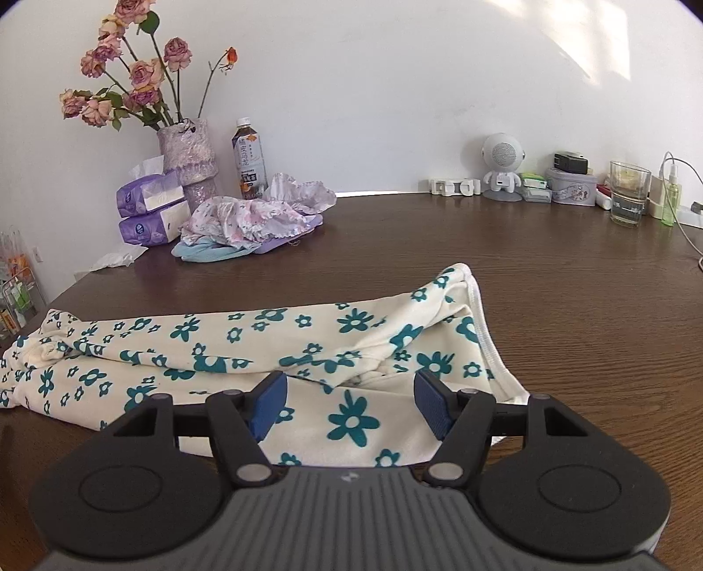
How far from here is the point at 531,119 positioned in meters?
0.535

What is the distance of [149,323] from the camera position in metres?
0.290

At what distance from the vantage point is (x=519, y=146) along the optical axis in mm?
523

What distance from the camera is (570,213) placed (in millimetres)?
487

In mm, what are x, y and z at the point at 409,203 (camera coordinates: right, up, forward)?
(109, 175, 590)

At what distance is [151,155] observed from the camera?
73.3cm

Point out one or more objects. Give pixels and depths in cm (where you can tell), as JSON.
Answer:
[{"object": "glass", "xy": [628, 193]}, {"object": "drink bottle", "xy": [249, 158], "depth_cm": 63.5}]

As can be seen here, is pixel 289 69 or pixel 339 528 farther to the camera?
pixel 289 69

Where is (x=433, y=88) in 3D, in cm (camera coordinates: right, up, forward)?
(16.6, 42.2, 55.2)

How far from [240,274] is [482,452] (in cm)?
38.6

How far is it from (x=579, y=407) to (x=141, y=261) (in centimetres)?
65.4

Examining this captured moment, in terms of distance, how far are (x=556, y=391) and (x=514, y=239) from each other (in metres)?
0.275

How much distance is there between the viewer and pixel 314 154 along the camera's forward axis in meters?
0.671

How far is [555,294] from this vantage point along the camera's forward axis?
0.911 ft

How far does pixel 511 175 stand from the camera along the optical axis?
56.0cm

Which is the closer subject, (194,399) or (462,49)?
(194,399)

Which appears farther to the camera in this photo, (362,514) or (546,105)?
(546,105)

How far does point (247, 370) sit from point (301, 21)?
2.309ft
